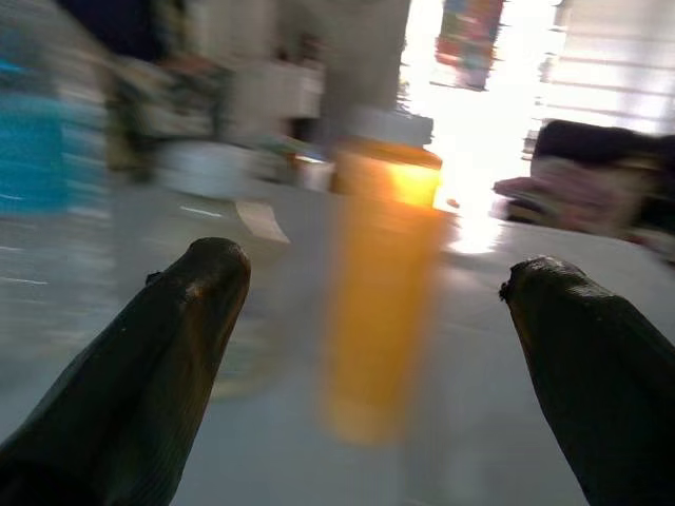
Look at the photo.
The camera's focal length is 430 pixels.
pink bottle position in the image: can't see any pink bottle
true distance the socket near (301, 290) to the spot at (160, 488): no socket in this image
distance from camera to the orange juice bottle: 18.8 centimeters
